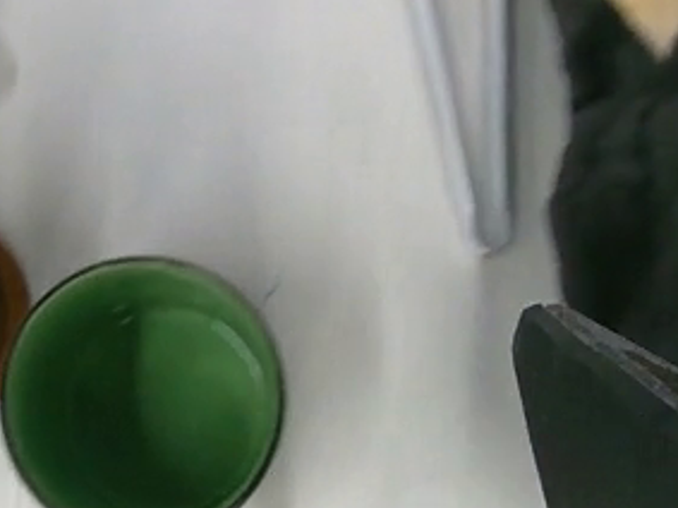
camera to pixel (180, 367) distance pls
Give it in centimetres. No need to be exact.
Around 47 centimetres.

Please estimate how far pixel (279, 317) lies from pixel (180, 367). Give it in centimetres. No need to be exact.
Around 5 centimetres.

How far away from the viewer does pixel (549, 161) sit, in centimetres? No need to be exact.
Around 52 centimetres.

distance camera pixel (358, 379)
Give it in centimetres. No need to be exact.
Around 49 centimetres.

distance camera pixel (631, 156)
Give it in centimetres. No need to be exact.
Around 39 centimetres.

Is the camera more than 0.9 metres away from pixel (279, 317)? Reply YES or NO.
NO.

